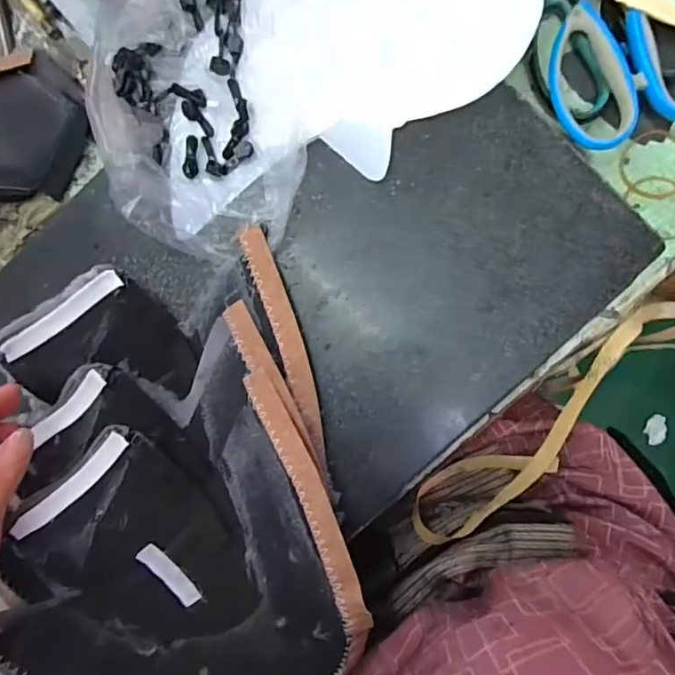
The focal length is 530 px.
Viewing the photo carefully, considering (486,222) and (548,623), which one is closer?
(548,623)

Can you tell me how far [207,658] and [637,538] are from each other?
0.318 meters

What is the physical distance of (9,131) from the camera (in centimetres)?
39.4

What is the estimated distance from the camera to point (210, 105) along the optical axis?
356mm

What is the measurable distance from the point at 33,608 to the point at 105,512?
8.3cm

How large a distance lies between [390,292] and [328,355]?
0.196 ft

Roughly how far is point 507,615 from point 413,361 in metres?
0.159

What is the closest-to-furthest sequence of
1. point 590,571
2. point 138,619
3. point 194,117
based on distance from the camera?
point 590,571 → point 138,619 → point 194,117

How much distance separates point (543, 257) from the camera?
1.146 ft

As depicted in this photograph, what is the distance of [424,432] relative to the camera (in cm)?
35.2

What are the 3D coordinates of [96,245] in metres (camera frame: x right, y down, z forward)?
(-0.171, -0.065, 0.378)

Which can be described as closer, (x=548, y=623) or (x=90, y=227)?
(x=548, y=623)

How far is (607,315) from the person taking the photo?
0.370 m

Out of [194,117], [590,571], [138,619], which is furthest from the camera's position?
[194,117]

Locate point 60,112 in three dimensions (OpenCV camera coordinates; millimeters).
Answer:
(-204, -166, 398)

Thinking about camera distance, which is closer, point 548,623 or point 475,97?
point 548,623

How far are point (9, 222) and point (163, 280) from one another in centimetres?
15.2

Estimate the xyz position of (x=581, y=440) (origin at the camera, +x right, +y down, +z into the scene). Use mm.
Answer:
(200, 84, 434)

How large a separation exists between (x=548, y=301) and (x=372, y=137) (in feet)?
0.515

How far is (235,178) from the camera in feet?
1.209

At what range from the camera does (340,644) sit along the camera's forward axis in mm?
321

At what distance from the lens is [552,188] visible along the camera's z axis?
350mm

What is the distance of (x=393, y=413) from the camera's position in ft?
1.166
